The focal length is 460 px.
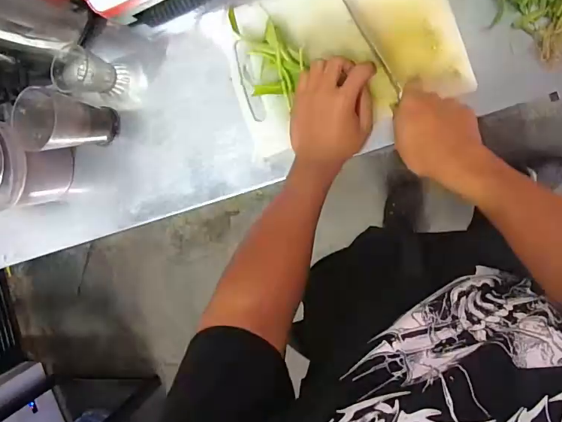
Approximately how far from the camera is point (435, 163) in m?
0.44

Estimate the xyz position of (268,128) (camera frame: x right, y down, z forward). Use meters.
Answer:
(-0.017, -0.109, 0.611)

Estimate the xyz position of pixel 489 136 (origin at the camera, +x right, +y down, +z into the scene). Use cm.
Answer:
(64.0, -22.2, 130.2)

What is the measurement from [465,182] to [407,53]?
0.746ft

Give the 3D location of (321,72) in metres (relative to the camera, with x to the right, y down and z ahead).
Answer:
(0.046, -0.165, 0.535)

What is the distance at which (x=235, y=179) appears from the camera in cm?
61.4

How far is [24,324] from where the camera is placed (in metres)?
1.62

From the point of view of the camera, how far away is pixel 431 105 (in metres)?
0.46

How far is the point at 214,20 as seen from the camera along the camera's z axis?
1.999ft

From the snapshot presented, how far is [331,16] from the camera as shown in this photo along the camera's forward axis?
1.847ft

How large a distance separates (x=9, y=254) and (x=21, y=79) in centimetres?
32.9

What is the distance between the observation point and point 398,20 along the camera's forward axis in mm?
553

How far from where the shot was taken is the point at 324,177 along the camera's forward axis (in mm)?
527

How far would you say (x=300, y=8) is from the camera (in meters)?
0.57
